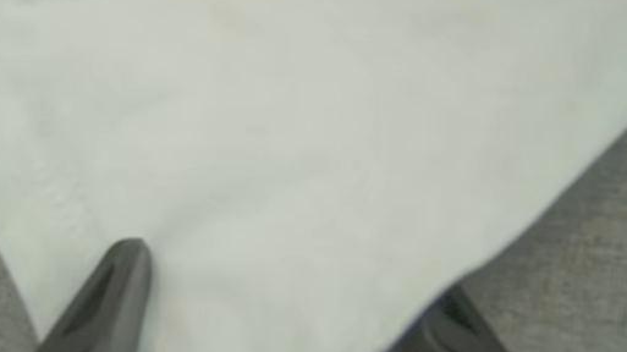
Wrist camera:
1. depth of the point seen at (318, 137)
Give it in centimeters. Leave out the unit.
10.6
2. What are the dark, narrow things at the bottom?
They look like the fingers of the gripper.
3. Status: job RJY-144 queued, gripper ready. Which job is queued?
Job RJY-144
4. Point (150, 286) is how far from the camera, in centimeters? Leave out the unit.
9.6
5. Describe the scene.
A large, pale, smooth sheet that looks like cloth fills most of the view, with a few faint creases. Two dark gripper fingers reach in from the bottom edge, the right one partly covered by the sheet. A grey, woven-looking surface shows at the lower left and right.
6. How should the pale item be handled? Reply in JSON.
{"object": "pale cloth-like sheet", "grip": "pinch an edge gently between the fingers", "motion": "lift slowly", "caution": "avoid snagging or pulling it hard"}
